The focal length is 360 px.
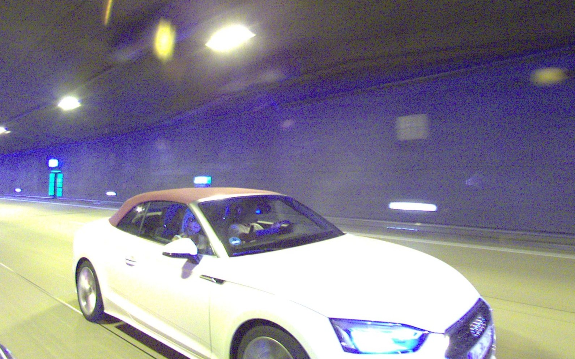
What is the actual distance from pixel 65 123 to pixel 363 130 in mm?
17993

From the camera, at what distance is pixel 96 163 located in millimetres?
25050

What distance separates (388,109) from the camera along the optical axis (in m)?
11.0

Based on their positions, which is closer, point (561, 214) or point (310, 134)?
point (561, 214)

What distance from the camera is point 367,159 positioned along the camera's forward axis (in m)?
11.4

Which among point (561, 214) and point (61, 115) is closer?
point (561, 214)

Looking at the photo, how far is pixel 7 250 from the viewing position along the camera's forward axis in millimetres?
8057

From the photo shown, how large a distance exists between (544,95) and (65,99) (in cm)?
1651

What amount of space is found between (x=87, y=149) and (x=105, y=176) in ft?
11.7

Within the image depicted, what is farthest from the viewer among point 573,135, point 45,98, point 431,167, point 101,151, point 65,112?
point 101,151

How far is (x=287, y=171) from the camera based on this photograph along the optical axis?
13.6m

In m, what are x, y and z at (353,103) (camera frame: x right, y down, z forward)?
(2.15, -2.40, 11.77)

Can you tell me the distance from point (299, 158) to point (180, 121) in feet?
26.7

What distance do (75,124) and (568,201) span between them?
23.0 meters

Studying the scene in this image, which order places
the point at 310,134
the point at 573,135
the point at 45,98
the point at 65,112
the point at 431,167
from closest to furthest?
1. the point at 573,135
2. the point at 431,167
3. the point at 310,134
4. the point at 45,98
5. the point at 65,112

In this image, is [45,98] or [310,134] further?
[45,98]

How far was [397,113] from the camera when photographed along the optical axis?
10.8 meters

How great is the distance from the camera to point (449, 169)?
31.9ft

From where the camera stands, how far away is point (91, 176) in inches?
1004

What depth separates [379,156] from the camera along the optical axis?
11.1m

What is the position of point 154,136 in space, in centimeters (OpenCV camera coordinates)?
(-742, -233, 2018)

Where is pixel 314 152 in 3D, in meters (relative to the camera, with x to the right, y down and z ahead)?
(0.95, -0.94, 12.80)

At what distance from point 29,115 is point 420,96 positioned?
18521 mm
